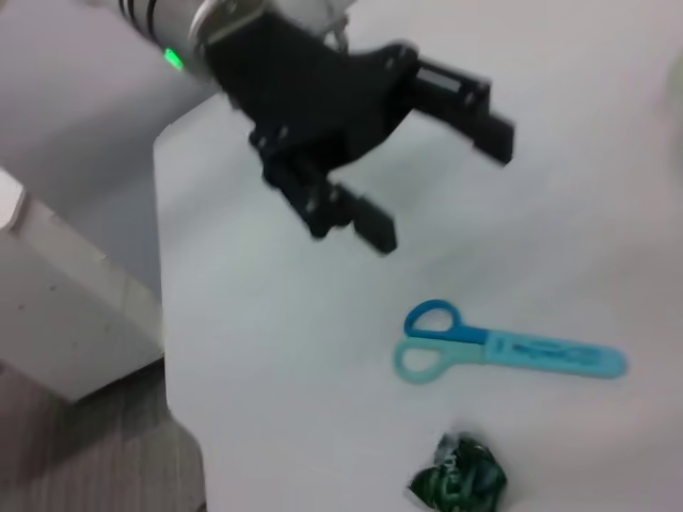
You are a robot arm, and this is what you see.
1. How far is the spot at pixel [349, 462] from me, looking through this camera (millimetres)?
approximately 341 mm
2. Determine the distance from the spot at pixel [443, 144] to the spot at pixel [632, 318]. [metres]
approximately 0.206 m
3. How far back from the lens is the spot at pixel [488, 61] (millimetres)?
approximately 514 mm
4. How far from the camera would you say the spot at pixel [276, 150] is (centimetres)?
approximately 28.2 cm
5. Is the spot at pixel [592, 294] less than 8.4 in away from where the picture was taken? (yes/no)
no
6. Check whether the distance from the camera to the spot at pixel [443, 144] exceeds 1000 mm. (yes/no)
no
